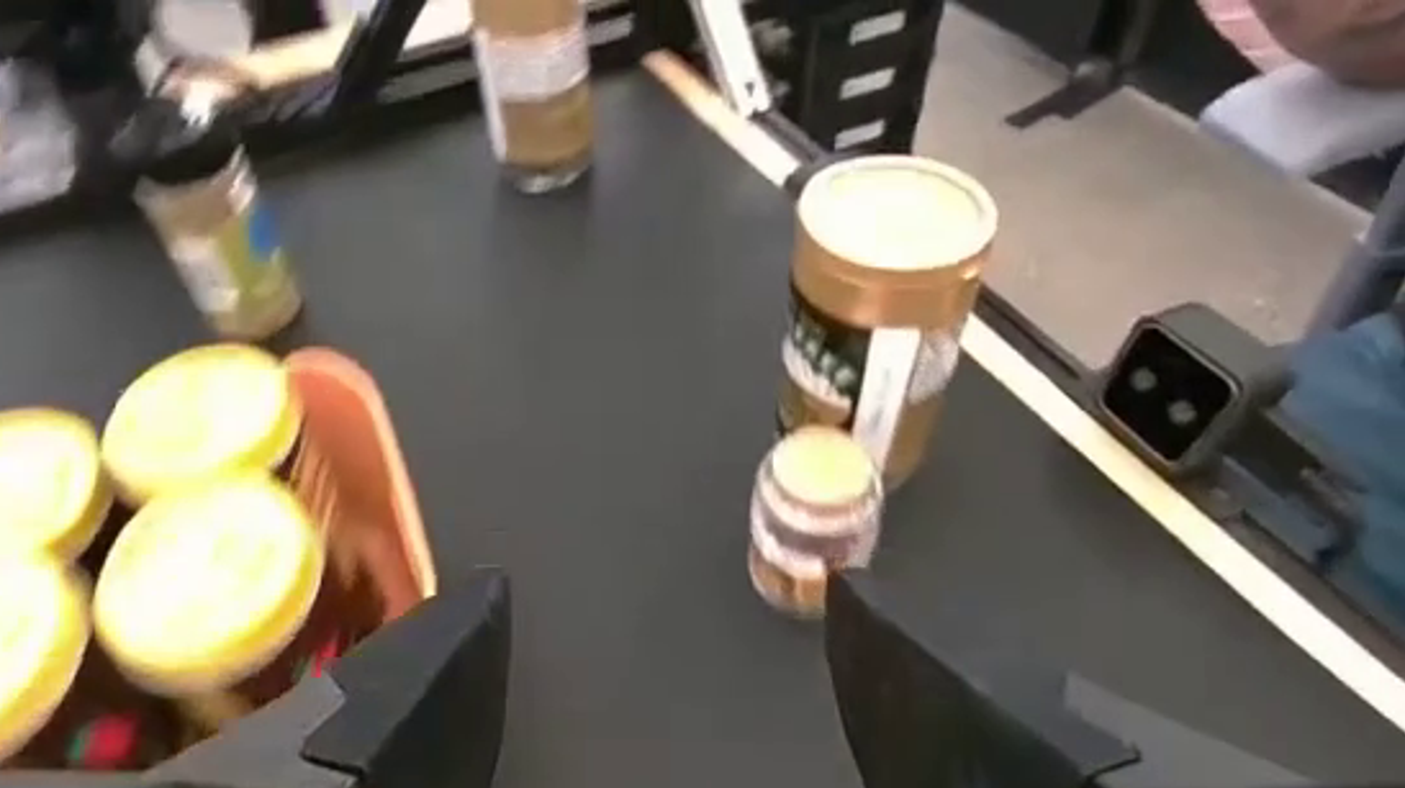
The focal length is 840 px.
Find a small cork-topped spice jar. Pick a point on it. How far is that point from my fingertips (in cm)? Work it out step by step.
Where the fingertips would meet: pixel (672, 616), depth ≈ 11.0 cm
Small cork-topped spice jar: pixel (209, 586), depth ≈ 18.5 cm
Forward = object depth - fingertip depth = 18.5 - 11.0 = 7.5 cm
Right of the fingertips ≈ -9.6 cm
Down from the fingertips ≈ 0.7 cm
Straight-line distance = √(forward² + right² + down²) = √(7.5² + (-9.6)² + 0.7²) = 12.2 cm
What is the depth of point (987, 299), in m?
0.385
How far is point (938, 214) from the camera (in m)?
0.251
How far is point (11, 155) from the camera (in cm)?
51.7
